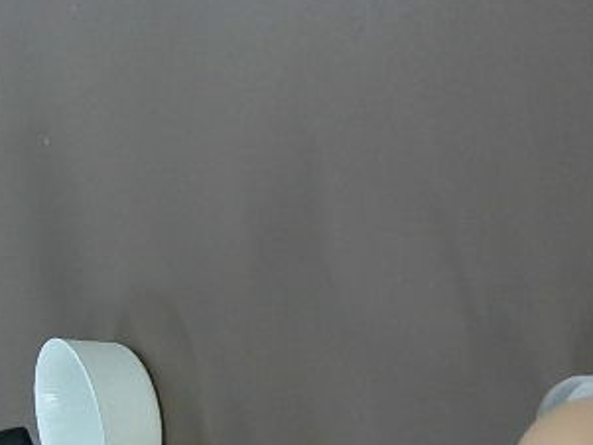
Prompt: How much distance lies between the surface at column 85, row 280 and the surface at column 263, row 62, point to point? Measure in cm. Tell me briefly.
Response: Straight line: 29.0 cm.

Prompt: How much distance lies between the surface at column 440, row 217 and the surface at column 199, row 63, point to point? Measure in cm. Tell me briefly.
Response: Straight line: 20.2 cm.

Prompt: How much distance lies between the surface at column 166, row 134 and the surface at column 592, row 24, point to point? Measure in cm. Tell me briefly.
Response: Straight line: 30.9 cm.

